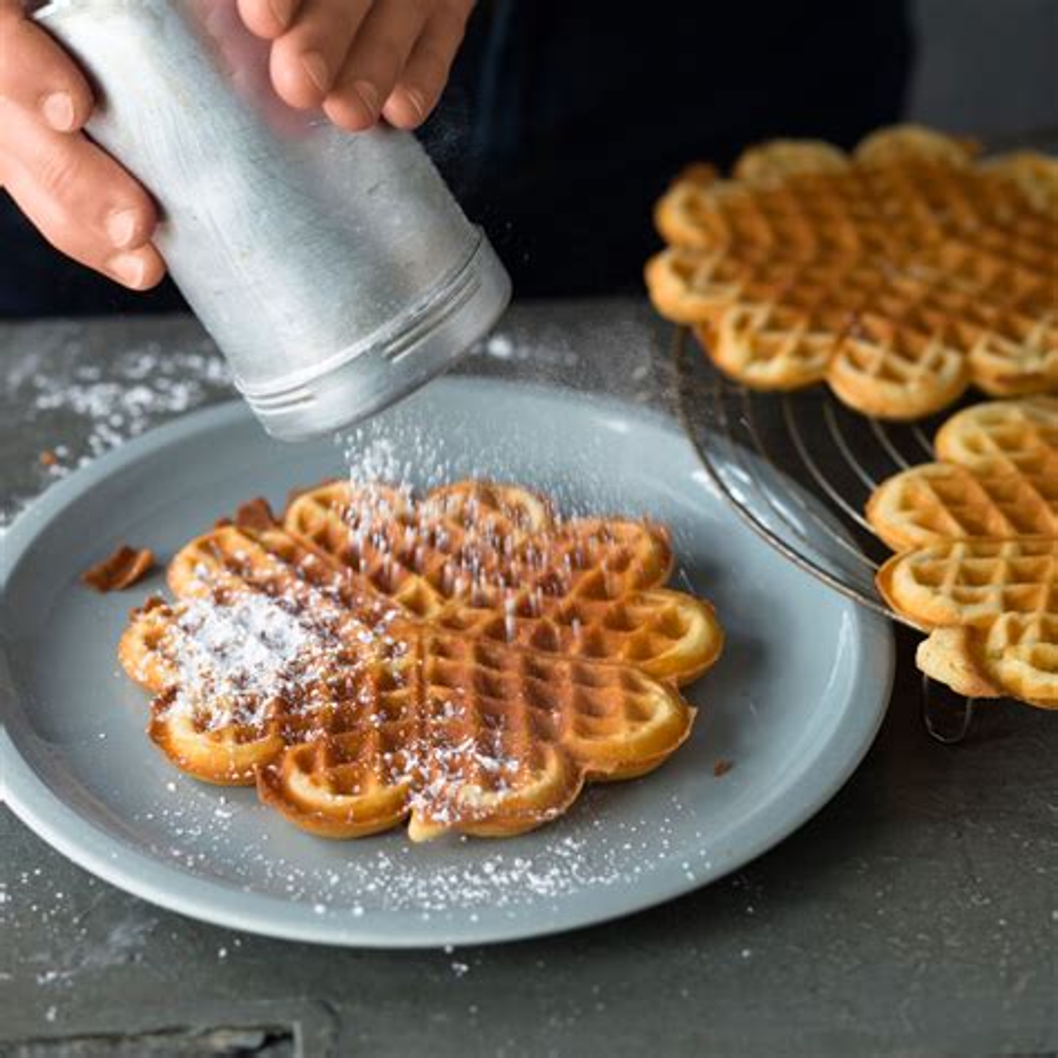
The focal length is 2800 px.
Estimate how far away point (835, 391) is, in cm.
91.4
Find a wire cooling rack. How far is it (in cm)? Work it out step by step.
Position in the image: (806, 472)
Opposite edges: (681, 329), (972, 717)
Apparent span = sqrt((972 - 681)^2 + (717 - 329)^2) = 485 px
Physical span ≈ 15.4 cm
Distance from the camera = focal length * physical span / apparent span = 2800 * 15.4 / 485 = 88.9 cm
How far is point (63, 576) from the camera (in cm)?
84.3
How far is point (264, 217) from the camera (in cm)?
67.6
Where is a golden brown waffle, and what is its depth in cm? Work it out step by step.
Position in the image: (420, 657)
Opposite edges: (126, 666), (715, 652)
Apparent span = sqrt((715 - 126)^2 + (666 - 652)^2) = 589 px
Physical span ≈ 16.5 cm
Distance from the camera = focal length * physical span / apparent span = 2800 * 16.5 / 589 = 78.4 cm
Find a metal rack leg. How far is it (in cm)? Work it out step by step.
Position in the image: (945, 713)
Opposite edges: (925, 677), (960, 739)
Apparent span = sqrt((960 - 925)^2 + (739 - 677)^2) = 71 px
Physical span ≈ 2.0 cm
Distance from the camera = focal length * physical span / apparent span = 2800 * 2.0 / 71 = 78.9 cm
